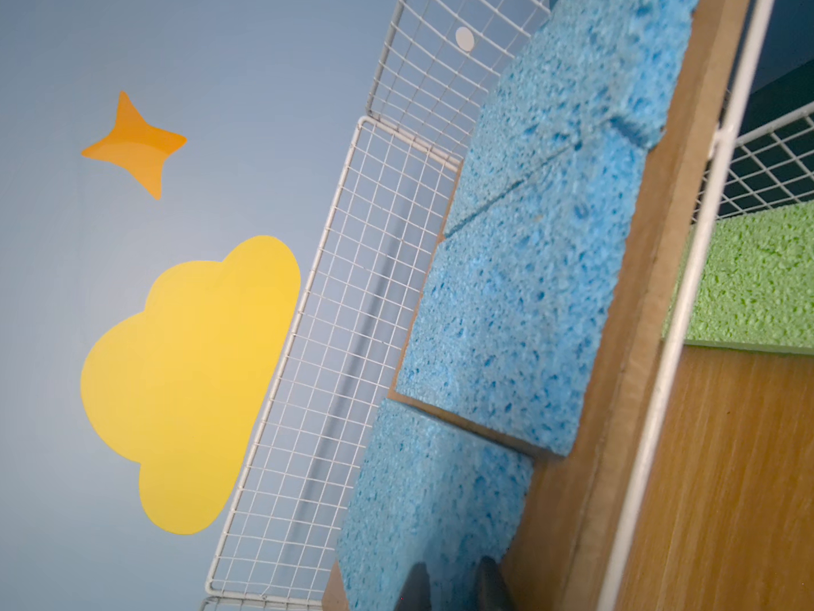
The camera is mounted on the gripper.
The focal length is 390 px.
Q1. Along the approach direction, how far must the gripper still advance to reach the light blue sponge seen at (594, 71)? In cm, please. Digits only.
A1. 6.8

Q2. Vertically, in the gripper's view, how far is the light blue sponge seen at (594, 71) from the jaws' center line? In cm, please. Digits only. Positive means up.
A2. 10.6

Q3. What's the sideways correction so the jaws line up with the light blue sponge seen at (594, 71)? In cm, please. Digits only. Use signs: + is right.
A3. 4.2

